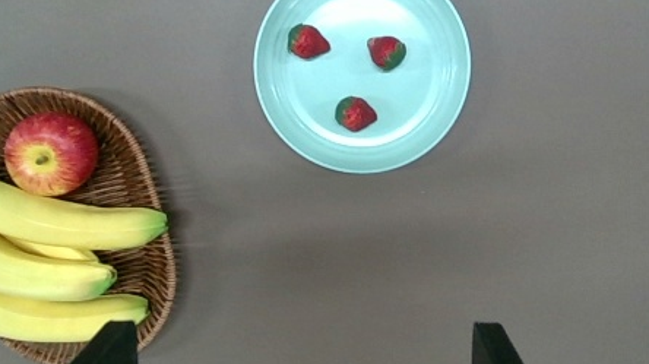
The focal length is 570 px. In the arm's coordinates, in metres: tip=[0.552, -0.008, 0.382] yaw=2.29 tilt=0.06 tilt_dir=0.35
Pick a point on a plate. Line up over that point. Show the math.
Plate: at (433, 116)
Spot straight below the gripper: (340, 127)
Offset right in the picture ≈ 0.087 m
Offset up in the picture ≈ 0.009 m
Picture right, in the arm's axes = (cos(yaw), sin(yaw)) = (cos(2.29), sin(2.29)) = (-0.659, 0.752)
Picture up, in the arm's axes = (-sin(yaw), cos(yaw)) = (-0.752, -0.659)
Move = offset right · picture right + offset up · picture up = 0.087 · (-0.659, 0.752) + 0.009 · (-0.752, -0.659) = (-0.064, 0.059) m
Target = tip + move = (0.552, -0.008) + (-0.064, 0.059) = (0.488, 0.051) m
Length of the move = √((-0.064)² + 0.059²) = 0.087 m
Lined up to begin with (within 0.02 m)? 0.087 ≥ 0.02, so no
